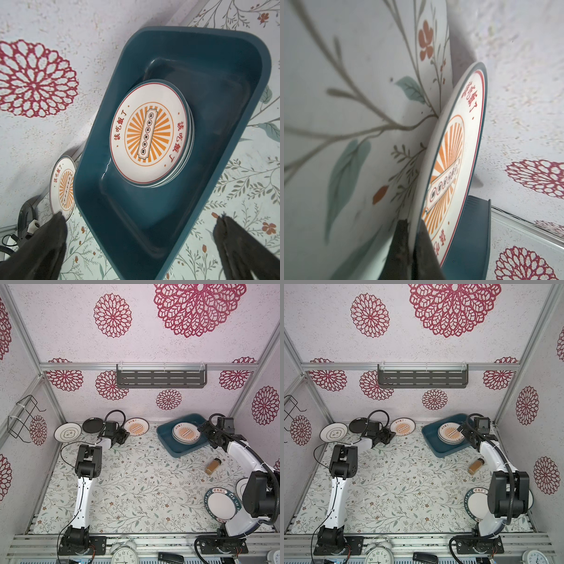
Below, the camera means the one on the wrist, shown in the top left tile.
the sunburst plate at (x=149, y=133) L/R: Right
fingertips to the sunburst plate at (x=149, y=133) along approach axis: 0.19 m
